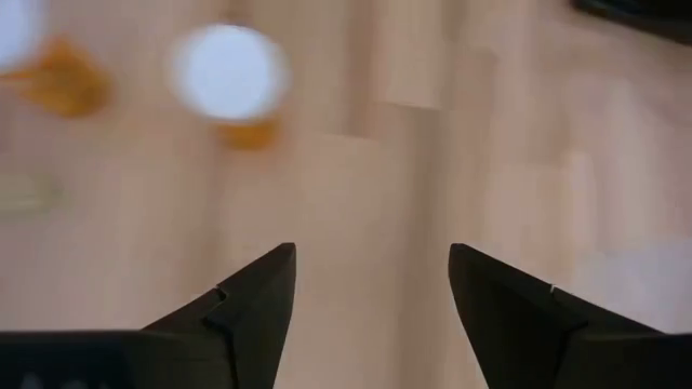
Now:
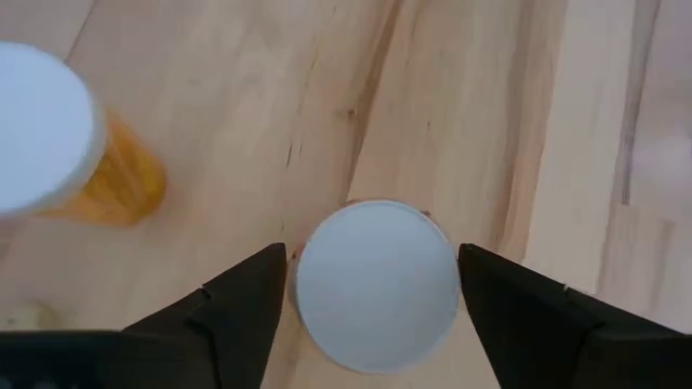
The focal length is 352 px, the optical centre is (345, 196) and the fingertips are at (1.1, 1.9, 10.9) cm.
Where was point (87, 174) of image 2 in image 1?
[39, 57]
